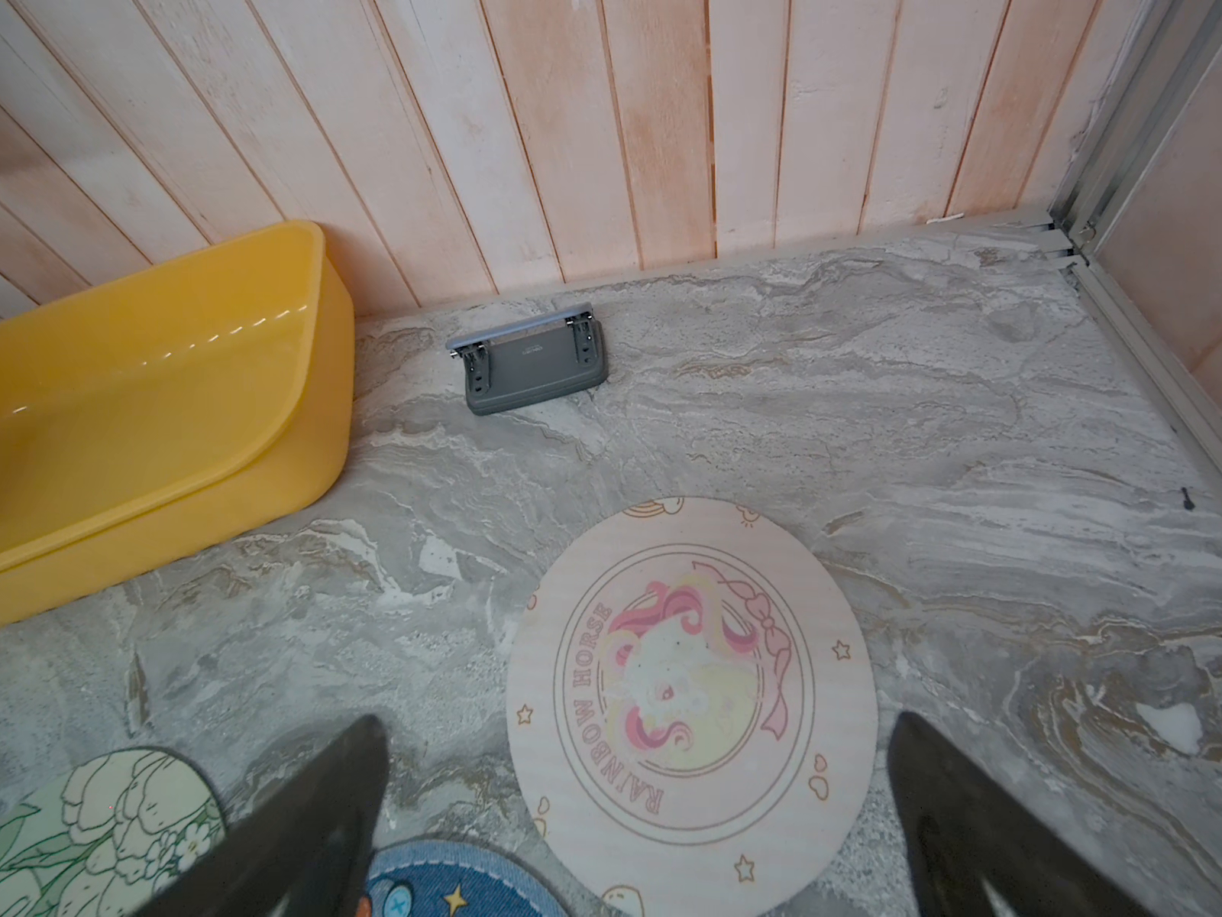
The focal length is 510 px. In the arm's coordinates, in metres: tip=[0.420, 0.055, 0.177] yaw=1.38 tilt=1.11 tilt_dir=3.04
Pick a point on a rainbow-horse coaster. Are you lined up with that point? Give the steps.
Rainbow-horse coaster: at (693, 698)
Spot straight below the gripper: (716, 815)
Offset right in the picture ≈ -0.009 m
Offset up in the picture ≈ 0.045 m
Picture right, in the arm's axes = (cos(yaw), sin(yaw)) = (cos(1.38), sin(1.38)) = (0.190, 0.982)
Picture up, in the arm's axes = (-sin(yaw), cos(yaw)) = (-0.982, 0.190)
Move = offset right × picture right + offset up × picture up = -0.009 × (0.190, 0.982) + 0.045 × (-0.982, 0.190) = (-0.046, 0.000) m
New position = tip + move = (0.420, 0.055) + (-0.046, 0.000) = (0.374, 0.055) m
Length of the move = √((-0.046)² + 0.000²) = 0.046 m
Lined up (within 0.02 m)? 0.046 ≥ 0.02, so no
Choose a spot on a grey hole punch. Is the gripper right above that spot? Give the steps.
Grey hole punch: at (534, 372)
Spot straight below the gripper: (716, 815)
Offset right in the picture ≈ -0.111 m
Offset up in the picture ≈ 0.247 m
Picture right, in the arm's axes = (cos(yaw), sin(yaw)) = (cos(1.38), sin(1.38)) = (0.190, 0.982)
Picture up, in the arm's axes = (-sin(yaw), cos(yaw)) = (-0.982, 0.190)
Move = offset right × picture right + offset up × picture up = -0.111 × (0.190, 0.982) + 0.247 × (-0.982, 0.190) = (-0.264, -0.062) m
New position = tip + move = (0.420, 0.055) + (-0.264, -0.062) = (0.156, -0.007) m
Length of the move = √((-0.264)² + (-0.062)²) = 0.271 m
Lined up (within 0.02 m)? 0.271 ≥ 0.02, so no
